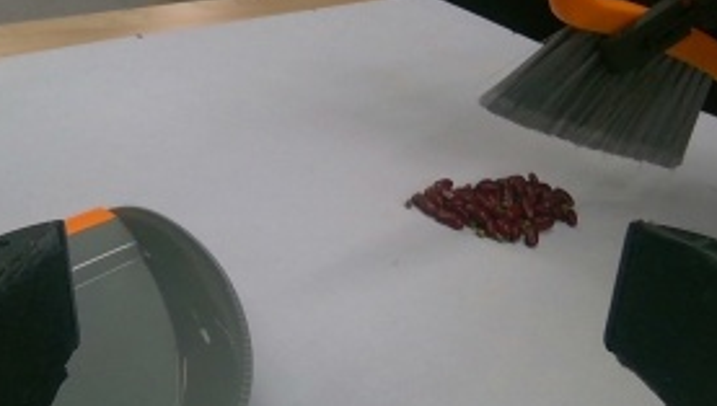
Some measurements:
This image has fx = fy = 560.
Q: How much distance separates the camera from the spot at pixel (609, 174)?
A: 42.2 centimeters
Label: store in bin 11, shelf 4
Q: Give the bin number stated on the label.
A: Bin 11
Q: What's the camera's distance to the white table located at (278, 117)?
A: 37.7 centimeters
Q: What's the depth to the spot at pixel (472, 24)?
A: 65.5 centimeters
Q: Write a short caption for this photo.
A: A brush and a dustpan on either side of a small pile of dark red beans.
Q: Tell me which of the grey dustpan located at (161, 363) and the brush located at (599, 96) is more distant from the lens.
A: the brush
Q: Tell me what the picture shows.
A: A heap of dark red beans lies on a white surface, with a grey-bristled brush at the upper right, a grey dustpan at the lower left and dark gripper fingers at both sides.
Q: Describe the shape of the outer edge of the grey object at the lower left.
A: Curved and rounded
